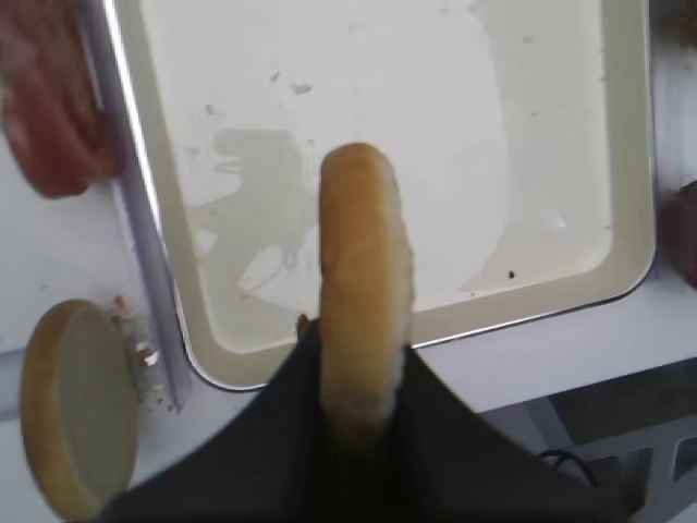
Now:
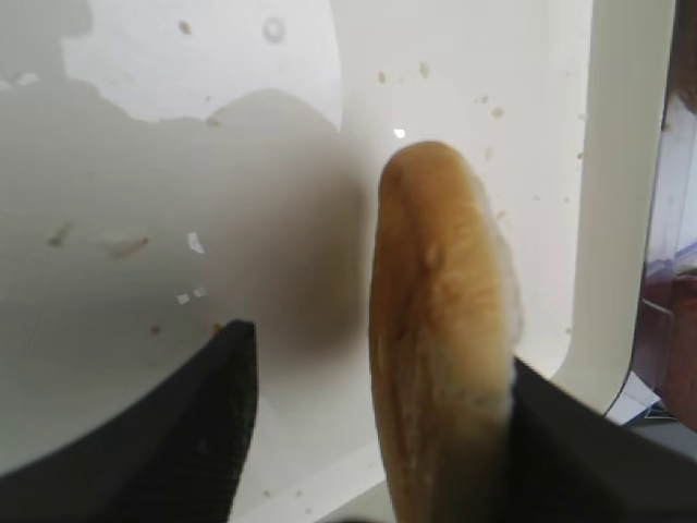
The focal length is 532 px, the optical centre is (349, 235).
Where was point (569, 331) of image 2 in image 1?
[608, 228]
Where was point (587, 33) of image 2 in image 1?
out of view
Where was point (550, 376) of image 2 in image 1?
[596, 267]
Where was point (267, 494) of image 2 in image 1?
hidden
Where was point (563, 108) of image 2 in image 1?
[580, 44]
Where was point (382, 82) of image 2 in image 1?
[443, 14]
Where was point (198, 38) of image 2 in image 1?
out of view
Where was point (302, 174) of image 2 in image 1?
[393, 62]
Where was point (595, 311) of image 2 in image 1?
[626, 205]
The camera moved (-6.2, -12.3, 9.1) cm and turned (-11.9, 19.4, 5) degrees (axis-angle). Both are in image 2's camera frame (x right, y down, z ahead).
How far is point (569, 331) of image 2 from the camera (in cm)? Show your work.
In image 1: (608, 228)
Lens distortion: small
Without the rotation = (608, 228) rotated by (11.9, -19.4, -5) degrees = (408, 107)
Disparity in y = 107 - 331 = -224 px
Pixels from centre = 107 - 235 = -128 px
Depth = (focal length * move down - pixels from centre * move ahead) / disparity = (532 * (-12.3) - (-128) * 9.1) / (-224) = (-6543.6 - (-1164.8)) / (-224) = -5378.8 / (-224) = 24.0 cm
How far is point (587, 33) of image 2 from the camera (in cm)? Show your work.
In image 1: out of view, so can't triangulate
Estimated depth ~ 18.3 cm
